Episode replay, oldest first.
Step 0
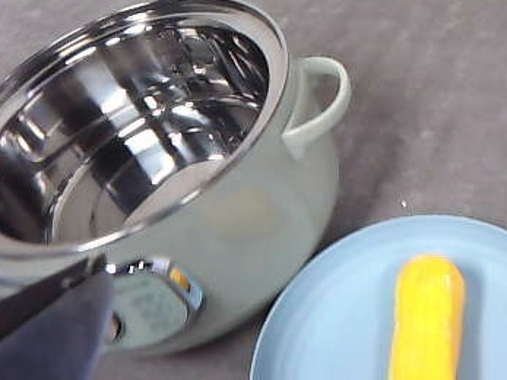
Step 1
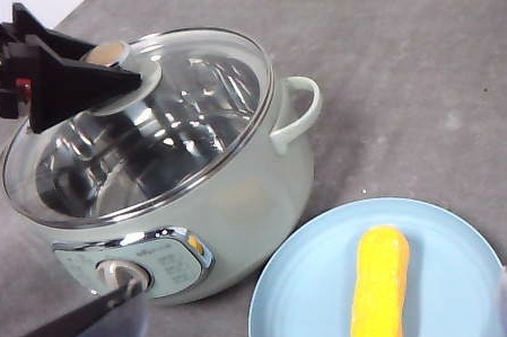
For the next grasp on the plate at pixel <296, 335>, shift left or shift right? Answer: Left.
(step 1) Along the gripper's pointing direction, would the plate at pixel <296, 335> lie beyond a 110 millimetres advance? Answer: Yep.
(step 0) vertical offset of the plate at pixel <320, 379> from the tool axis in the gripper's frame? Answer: 206 millimetres down.
